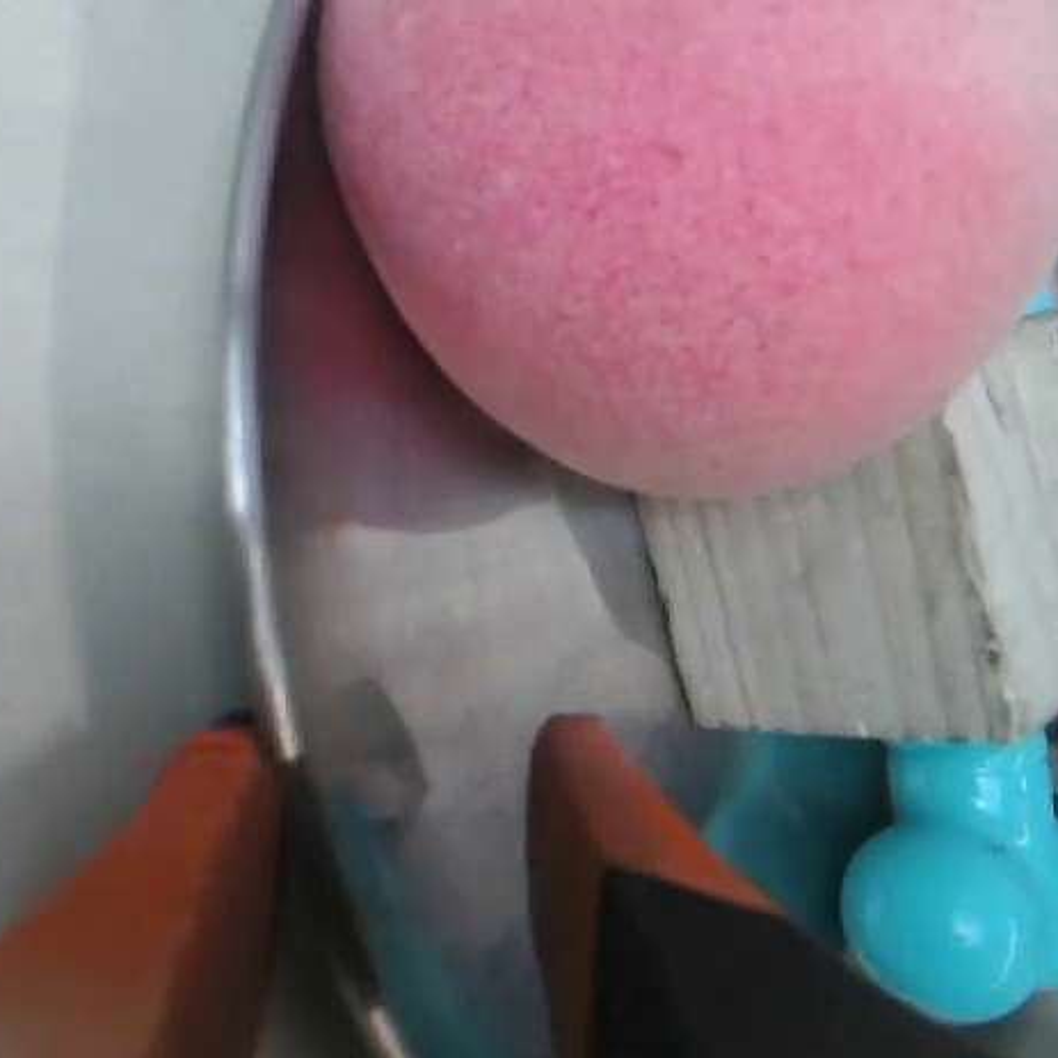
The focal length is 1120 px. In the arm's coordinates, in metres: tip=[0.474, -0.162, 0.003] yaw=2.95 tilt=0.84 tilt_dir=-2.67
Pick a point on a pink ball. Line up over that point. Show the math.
Pink ball: pixel (702, 229)
Where the gripper would land: (413, 797)
Offset right in the image ≈ -0.004 m
Offset up in the image ≈ 0.050 m
Image right, in the arm's axes = (cos(yaw), sin(yaw)) = (cos(2.95), sin(2.95)) = (-0.982, 0.190)
Image up, in the arm's axes = (-sin(yaw), cos(yaw)) = (-0.190, -0.982)
Move = offset right × image right + offset up × image up = -0.004 × (-0.982, 0.190) + 0.050 × (-0.190, -0.982) = (-0.006, -0.050) m
Goal = tip + move = (0.474, -0.162) + (-0.006, -0.050) = (0.468, -0.212) m
Length of the move = √((-0.006)² + (-0.050)²) = 0.050 m
Lined up to begin with (within 0.02 m)? 0.050 ≥ 0.02, so no
